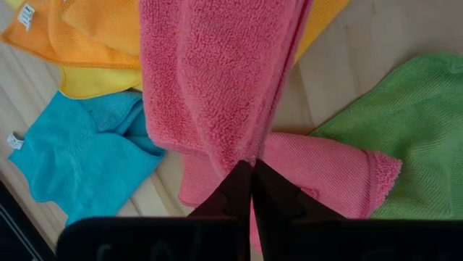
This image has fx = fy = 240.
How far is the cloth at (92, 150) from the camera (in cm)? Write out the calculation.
True size ≈ 16.6 cm
Edges: (43, 112), (138, 185)
Apparent size = √((138 − 43)² + (185 − 112)²) = 120 px
Distance = focal length × true size / apparent size = 240 × 16.6 / 120 = 33.2 cm
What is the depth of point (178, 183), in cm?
31.6
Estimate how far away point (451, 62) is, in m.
0.19
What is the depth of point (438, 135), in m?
0.20
